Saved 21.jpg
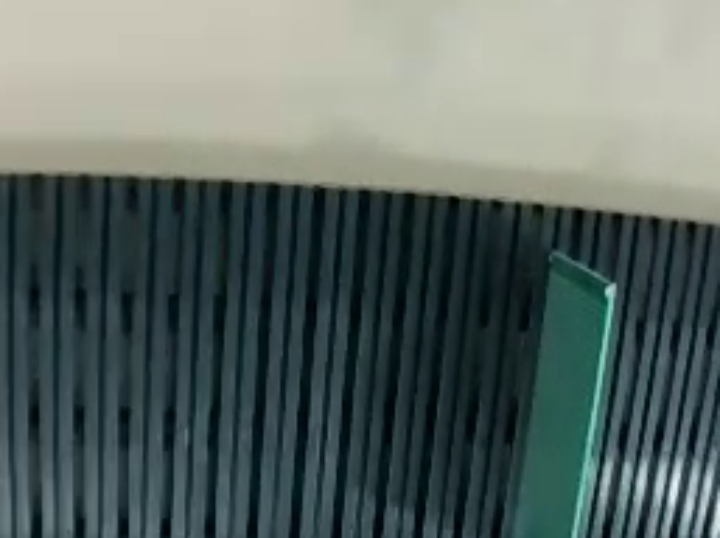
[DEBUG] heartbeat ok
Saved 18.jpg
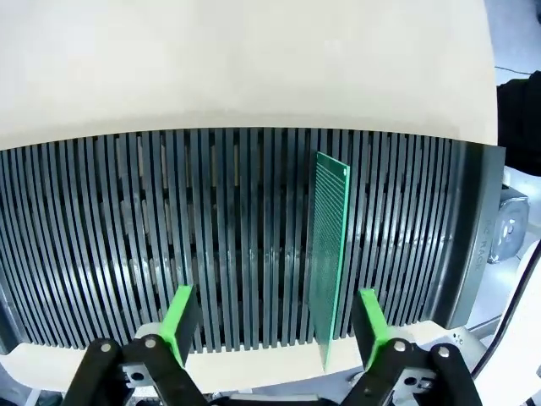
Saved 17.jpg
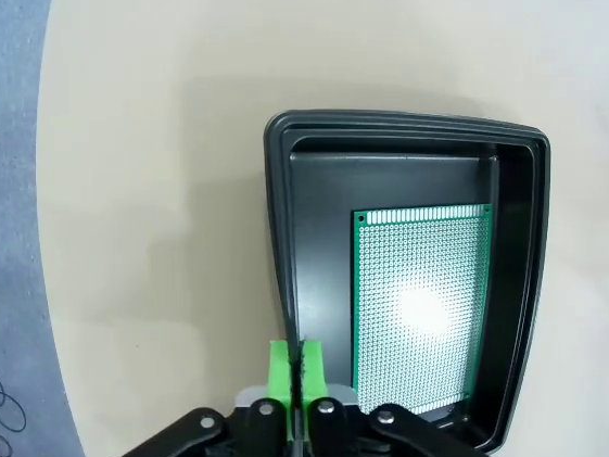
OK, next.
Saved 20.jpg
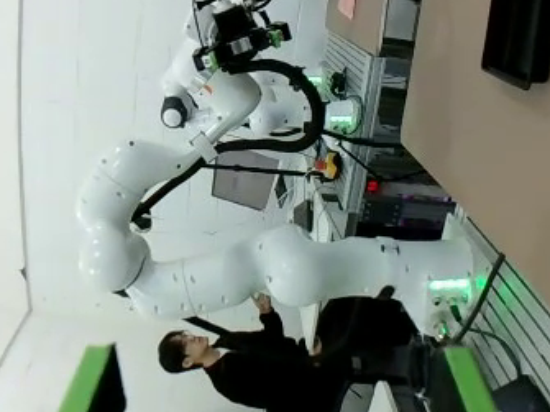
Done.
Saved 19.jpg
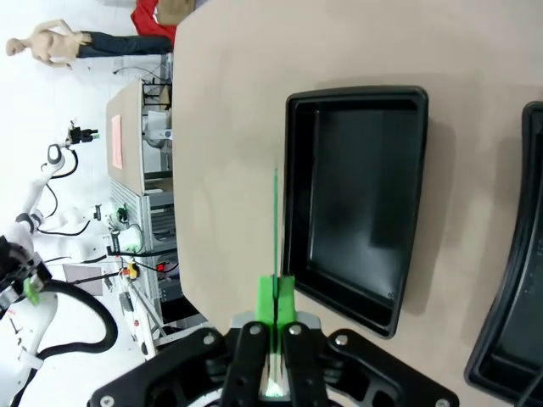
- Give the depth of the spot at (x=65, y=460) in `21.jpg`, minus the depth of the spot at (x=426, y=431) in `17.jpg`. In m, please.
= 0.244
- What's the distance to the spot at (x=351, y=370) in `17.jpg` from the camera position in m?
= 0.174
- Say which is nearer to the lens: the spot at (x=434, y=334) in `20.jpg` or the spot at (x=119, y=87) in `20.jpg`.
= spot at (x=434, y=334) in `20.jpg`
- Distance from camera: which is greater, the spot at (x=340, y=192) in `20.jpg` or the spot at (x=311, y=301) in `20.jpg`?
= spot at (x=340, y=192) in `20.jpg`
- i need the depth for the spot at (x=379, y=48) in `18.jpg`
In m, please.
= 0.209
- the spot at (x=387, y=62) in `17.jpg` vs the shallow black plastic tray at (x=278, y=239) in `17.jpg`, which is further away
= spot at (x=387, y=62) in `17.jpg`
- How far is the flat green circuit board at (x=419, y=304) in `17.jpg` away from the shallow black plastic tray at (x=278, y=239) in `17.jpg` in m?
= 0.087
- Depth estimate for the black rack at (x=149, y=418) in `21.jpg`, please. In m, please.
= 0.340
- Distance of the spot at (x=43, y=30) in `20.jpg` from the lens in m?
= 3.258
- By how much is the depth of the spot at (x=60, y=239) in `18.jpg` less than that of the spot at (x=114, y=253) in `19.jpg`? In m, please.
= 1.267
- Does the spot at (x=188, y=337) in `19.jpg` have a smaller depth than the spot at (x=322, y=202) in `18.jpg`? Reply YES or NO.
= YES
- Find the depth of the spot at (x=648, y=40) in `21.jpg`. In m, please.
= 0.380
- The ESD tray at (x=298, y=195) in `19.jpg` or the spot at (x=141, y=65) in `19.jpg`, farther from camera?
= spot at (x=141, y=65) in `19.jpg`
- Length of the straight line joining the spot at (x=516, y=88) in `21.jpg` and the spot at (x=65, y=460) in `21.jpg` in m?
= 0.214
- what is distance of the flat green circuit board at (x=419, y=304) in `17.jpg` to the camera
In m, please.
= 0.180
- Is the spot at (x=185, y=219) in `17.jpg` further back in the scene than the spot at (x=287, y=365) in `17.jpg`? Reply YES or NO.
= YES
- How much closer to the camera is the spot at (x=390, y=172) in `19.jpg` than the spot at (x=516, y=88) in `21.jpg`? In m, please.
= 0.143
